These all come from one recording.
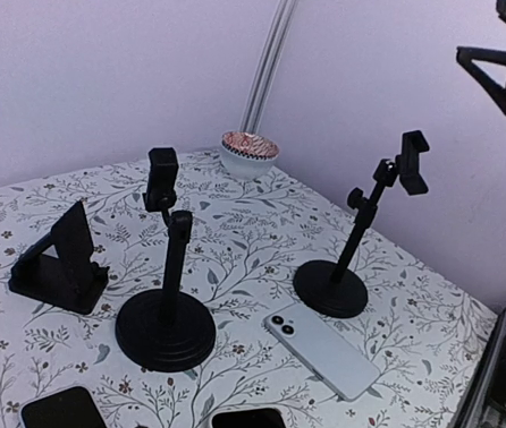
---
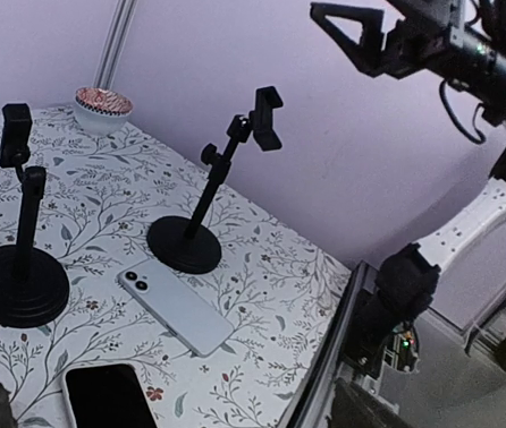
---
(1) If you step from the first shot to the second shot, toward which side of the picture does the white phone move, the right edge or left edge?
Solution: left edge
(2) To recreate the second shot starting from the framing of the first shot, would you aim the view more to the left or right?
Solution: right
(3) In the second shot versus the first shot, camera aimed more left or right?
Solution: right
